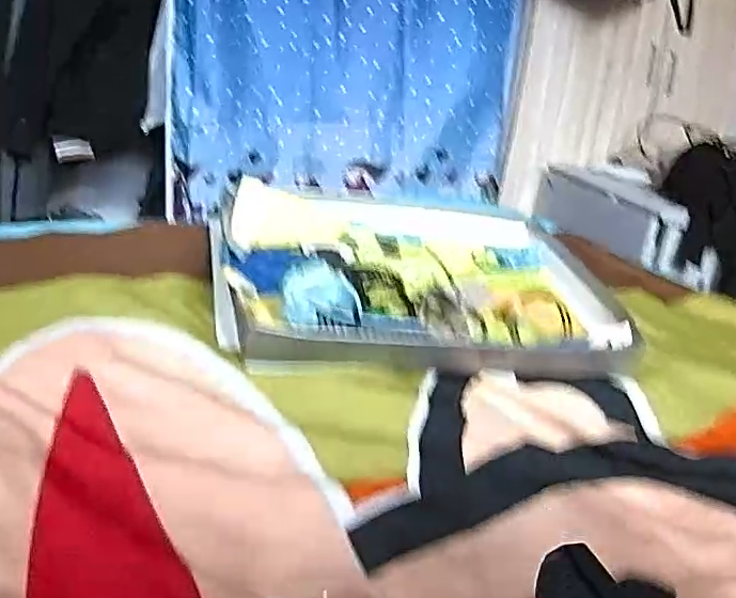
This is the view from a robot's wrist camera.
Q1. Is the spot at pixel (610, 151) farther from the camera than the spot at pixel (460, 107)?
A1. yes

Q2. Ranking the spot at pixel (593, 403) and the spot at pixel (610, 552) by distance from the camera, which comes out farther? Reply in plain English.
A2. My answer is the spot at pixel (593, 403).

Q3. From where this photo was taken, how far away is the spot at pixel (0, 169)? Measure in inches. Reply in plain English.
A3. The camera is 40.2 in from the spot at pixel (0, 169).

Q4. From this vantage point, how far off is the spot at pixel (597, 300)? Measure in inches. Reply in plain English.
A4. It's about 23.7 in away.

